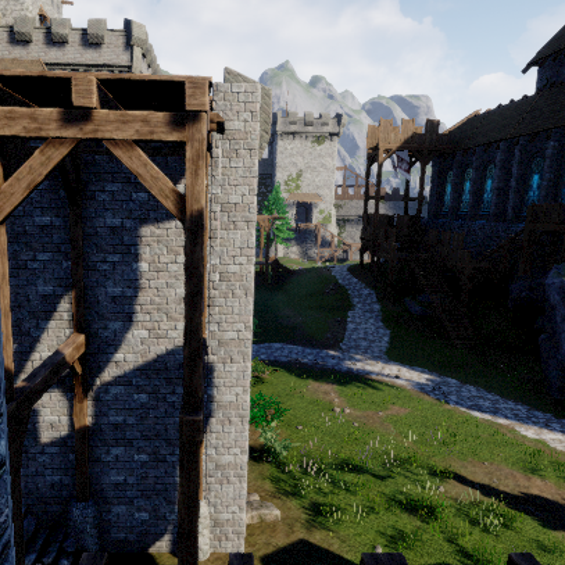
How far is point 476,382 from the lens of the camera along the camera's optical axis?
24.4m

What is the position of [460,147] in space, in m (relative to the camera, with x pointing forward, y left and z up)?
(40.09, -14.70, 11.46)

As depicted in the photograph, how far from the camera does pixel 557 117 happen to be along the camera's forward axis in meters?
30.0

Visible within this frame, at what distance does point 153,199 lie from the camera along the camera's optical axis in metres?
9.14

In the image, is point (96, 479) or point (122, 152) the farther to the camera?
point (96, 479)

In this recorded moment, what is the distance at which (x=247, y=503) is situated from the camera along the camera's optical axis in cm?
1247

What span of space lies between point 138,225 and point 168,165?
1.42 m

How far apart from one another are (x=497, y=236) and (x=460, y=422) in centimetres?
1922

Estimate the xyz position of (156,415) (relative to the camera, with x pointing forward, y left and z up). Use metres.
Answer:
(9.92, 2.95, -3.06)

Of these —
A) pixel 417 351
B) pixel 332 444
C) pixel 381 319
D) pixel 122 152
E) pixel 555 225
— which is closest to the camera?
pixel 122 152

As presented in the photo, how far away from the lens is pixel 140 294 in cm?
942

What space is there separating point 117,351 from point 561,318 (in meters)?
20.6

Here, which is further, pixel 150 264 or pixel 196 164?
pixel 150 264

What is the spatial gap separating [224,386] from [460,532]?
24.5 ft

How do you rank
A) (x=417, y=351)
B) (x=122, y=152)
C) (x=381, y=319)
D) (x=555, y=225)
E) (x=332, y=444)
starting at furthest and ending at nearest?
(x=381, y=319)
(x=417, y=351)
(x=555, y=225)
(x=332, y=444)
(x=122, y=152)

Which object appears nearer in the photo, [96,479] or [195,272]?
[195,272]

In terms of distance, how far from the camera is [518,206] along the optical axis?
33.4 m

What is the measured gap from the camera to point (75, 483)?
9.88 meters

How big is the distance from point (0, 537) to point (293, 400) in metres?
17.6

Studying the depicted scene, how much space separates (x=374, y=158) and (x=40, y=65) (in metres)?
30.3

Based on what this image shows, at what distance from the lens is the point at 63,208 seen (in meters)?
8.87

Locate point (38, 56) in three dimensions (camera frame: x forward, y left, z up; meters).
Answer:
(35.01, 20.71, 19.13)

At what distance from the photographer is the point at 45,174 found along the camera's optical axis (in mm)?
5288
